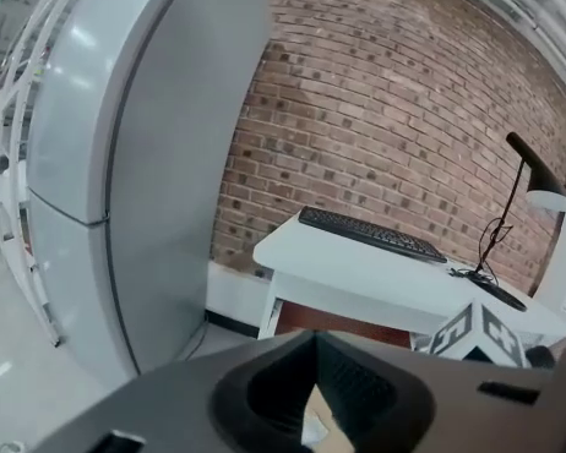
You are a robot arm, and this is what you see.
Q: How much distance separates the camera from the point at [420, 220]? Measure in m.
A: 0.698 m.
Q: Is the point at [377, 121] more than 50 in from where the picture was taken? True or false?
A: False.
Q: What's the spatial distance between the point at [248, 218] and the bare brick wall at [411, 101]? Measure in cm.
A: 89.7 cm.
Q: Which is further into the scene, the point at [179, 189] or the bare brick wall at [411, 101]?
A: The bare brick wall at [411, 101].
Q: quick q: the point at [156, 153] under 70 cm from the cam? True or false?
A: True.
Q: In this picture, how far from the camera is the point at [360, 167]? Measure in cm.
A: 71.3 cm.
